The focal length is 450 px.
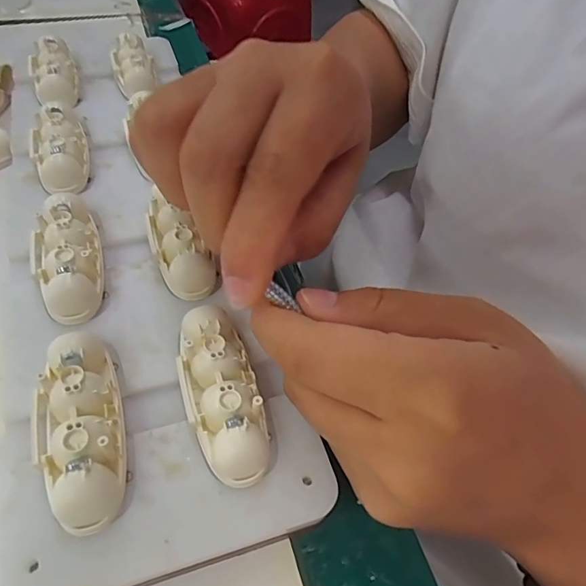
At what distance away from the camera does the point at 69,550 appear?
122 millimetres

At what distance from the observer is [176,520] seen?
0.131 meters

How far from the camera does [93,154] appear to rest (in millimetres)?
230

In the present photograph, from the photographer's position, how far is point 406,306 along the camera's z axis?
0.140m

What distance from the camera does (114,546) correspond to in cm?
12.3

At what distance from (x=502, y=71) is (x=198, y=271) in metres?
0.145

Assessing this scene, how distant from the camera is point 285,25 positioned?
1.283 metres

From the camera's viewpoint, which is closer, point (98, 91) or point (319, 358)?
point (319, 358)

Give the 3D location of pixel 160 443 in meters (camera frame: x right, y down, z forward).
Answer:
(-0.044, 0.049, 0.143)

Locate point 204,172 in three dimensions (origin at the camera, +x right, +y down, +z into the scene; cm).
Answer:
(-2.5, -3.4, 12.4)

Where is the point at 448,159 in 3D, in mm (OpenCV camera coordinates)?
(68, -59, 204)

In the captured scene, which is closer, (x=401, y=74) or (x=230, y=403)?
(x=230, y=403)

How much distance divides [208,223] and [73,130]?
137 mm

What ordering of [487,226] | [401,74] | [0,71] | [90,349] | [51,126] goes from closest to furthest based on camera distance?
[90,349]
[487,226]
[51,126]
[0,71]
[401,74]

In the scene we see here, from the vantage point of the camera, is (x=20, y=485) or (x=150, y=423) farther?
(x=150, y=423)

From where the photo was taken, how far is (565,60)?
0.164 m

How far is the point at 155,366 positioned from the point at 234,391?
37 millimetres

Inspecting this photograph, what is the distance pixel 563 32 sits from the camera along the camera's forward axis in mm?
166

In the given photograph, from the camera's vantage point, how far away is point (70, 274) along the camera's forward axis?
6.37 inches

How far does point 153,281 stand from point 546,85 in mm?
165

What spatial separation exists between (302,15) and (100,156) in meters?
1.329

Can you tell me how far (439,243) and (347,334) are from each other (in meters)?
0.098

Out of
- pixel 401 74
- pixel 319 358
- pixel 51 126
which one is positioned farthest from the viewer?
pixel 401 74
